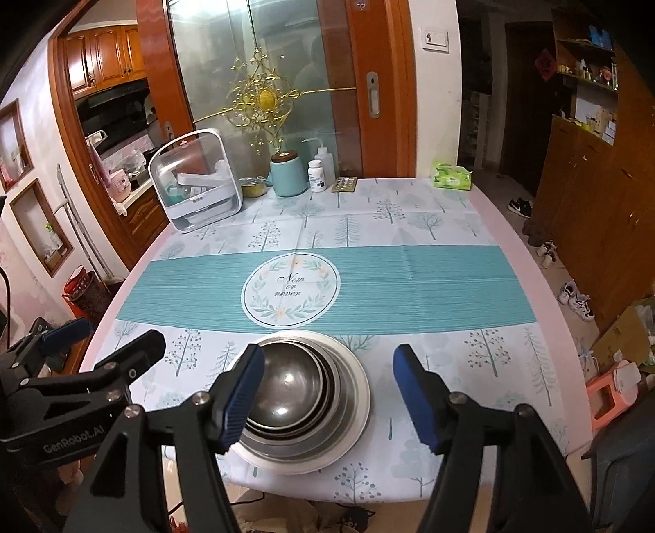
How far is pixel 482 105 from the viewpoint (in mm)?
2027

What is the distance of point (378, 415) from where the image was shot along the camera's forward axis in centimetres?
30.5

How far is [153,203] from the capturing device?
141.6cm

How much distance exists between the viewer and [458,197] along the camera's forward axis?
2.207 feet

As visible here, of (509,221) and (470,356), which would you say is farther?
(509,221)

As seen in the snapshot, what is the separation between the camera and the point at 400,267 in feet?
1.623

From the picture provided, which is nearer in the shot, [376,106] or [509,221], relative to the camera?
[376,106]

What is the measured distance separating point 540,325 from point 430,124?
2.212ft

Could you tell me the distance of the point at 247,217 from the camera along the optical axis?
0.716m

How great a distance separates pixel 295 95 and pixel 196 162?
1.259ft

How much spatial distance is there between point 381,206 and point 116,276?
5.658 ft

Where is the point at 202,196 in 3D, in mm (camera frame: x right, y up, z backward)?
(-370, 253, -639)

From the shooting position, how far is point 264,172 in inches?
34.14

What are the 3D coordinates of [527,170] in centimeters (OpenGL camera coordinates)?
(236.0, 131.8, -203.2)

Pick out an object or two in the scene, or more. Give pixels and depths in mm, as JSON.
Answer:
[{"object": "plate", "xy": [360, 398], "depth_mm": 311}]

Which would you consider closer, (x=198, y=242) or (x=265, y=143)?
(x=198, y=242)

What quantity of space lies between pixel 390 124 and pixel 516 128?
9.223 feet

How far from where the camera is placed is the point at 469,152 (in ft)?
8.113
